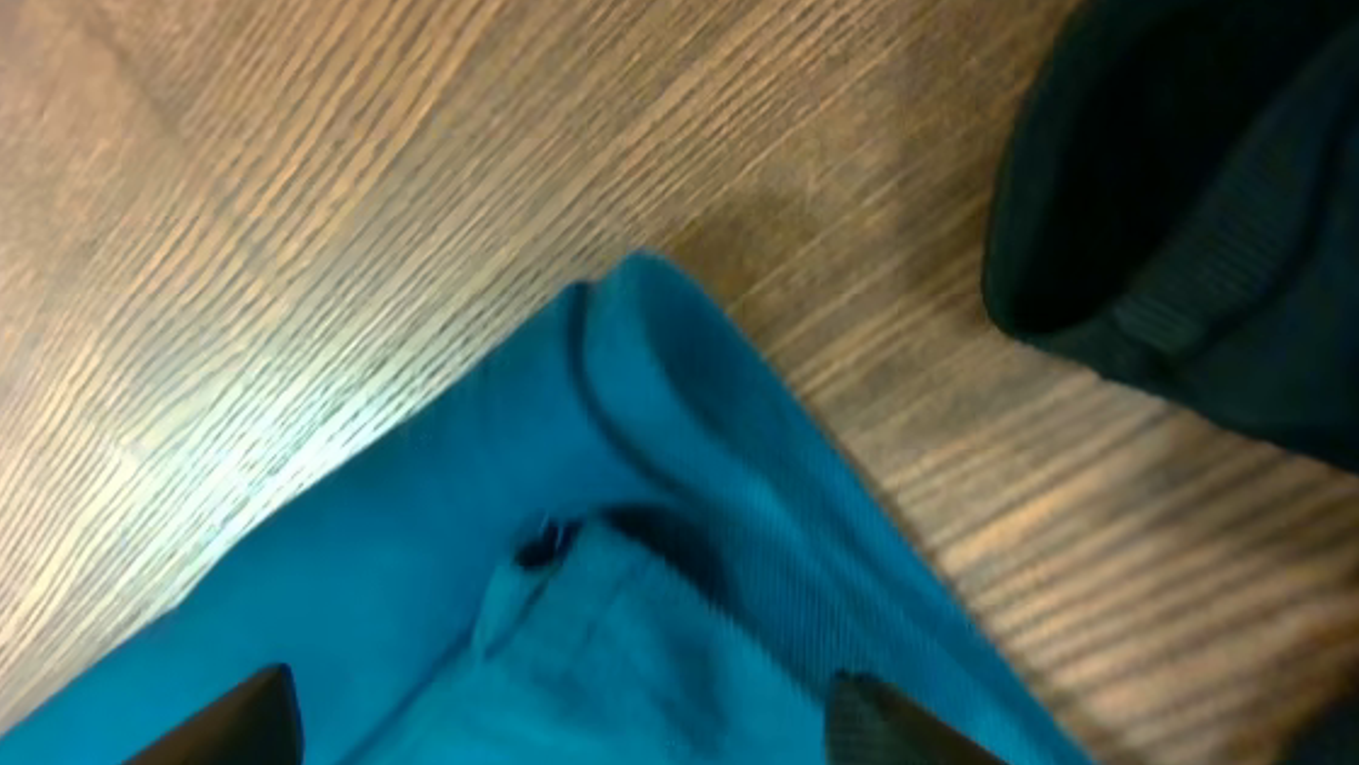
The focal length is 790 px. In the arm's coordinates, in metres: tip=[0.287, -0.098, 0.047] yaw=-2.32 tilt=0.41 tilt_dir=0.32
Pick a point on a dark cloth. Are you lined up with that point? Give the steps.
Dark cloth: pixel (1195, 202)
Going straight down, the gripper lands at: (672, 567)
Error right in the picture ≈ 0.064 m
Error up in the picture ≈ 0.060 m
Picture right, in the arm's axes = (cos(yaw), sin(yaw)) = (cos(-2.32), sin(-2.32)) = (-0.681, -0.732)
Picture up, in the arm's axes = (-sin(yaw), cos(yaw)) = (0.732, -0.681)
Move = error right × picture right + error up × picture up = 0.064 × (-0.681, -0.732) + 0.060 × (0.732, -0.681) = (0.000, -0.088) m
Target = tip + move = (0.287, -0.098) + (0.000, -0.088) = (0.287, -0.186) m
Length of the move = √(0.000² + (-0.088)²) = 0.088 m
Lined up (within 0.02 m)? 0.088 ≥ 0.02, so no
